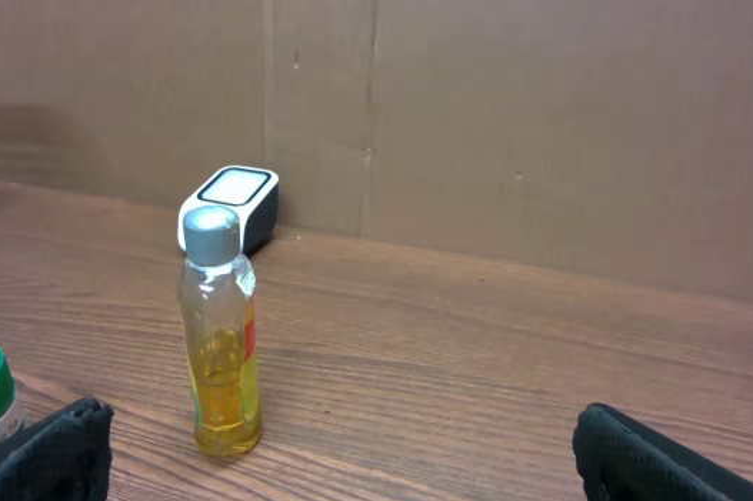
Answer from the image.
**If this photo were printed mirror-reversed across a two-page spread, which page would the bottle located at (217, 284) be on, left or right?**
right

**Moving sideways, through which edge could the bottle located at (217, 284) leave the frame after the shorter trip: right or left?**
left

